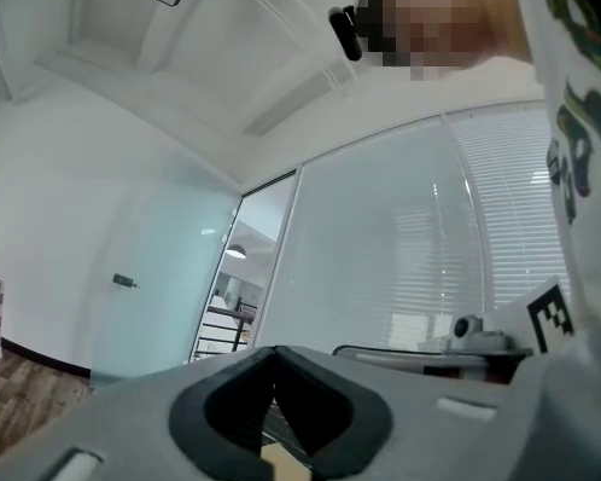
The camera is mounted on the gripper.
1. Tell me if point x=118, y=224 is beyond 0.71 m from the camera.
Yes
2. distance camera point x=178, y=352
Roughly 1.31 m
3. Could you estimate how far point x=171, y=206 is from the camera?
Roughly 1.46 m
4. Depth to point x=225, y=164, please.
Roughly 2.05 m
